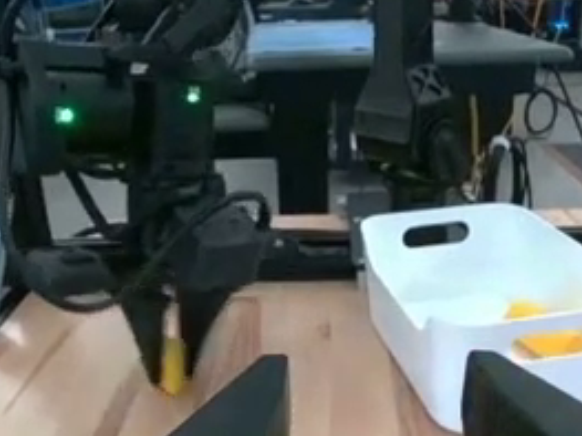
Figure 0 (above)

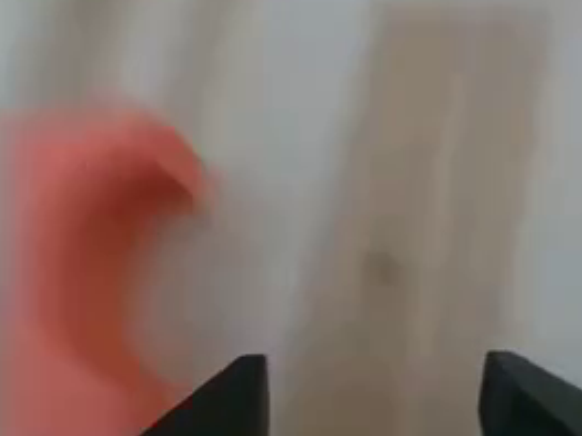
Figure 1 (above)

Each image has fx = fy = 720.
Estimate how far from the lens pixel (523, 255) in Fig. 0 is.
Around 0.56 metres.

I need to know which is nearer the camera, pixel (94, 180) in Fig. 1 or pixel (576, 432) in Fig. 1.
Pixel (576, 432) in Fig. 1 is nearer the lens.

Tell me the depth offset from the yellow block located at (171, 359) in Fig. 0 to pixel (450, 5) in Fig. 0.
Around 0.95 metres, I think.

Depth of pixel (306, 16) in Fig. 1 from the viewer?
0.15 metres from the camera.

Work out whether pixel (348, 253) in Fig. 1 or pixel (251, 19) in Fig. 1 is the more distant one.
I think pixel (251, 19) in Fig. 1.

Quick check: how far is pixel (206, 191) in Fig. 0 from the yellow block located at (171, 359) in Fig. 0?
0.12 metres

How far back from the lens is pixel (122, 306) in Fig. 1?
0.15 metres, roughly.

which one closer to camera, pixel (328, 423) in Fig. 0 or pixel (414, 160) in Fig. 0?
Pixel (328, 423) in Fig. 0.

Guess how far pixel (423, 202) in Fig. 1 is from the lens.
Maybe 0.14 metres.

